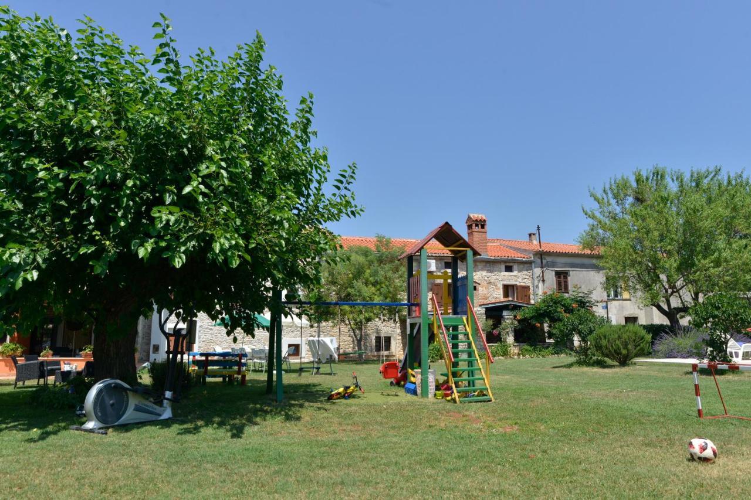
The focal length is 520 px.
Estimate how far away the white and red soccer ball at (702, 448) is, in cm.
549.6
